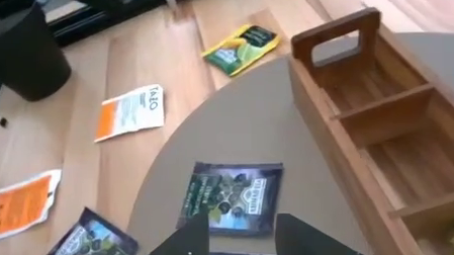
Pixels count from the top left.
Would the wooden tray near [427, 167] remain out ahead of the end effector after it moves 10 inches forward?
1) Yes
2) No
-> 2) No
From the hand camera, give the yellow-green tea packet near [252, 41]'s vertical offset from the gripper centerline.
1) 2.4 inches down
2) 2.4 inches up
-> 2) 2.4 inches up
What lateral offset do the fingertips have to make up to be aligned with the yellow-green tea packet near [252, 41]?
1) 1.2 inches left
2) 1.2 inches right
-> 2) 1.2 inches right
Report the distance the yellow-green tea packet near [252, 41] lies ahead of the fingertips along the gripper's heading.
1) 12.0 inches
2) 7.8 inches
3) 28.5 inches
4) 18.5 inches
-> 1) 12.0 inches
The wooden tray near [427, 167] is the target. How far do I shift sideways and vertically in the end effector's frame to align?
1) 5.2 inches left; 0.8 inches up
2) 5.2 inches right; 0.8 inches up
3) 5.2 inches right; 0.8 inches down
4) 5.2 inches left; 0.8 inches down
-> 3) 5.2 inches right; 0.8 inches down
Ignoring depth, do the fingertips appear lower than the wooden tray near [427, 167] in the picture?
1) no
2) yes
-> 2) yes
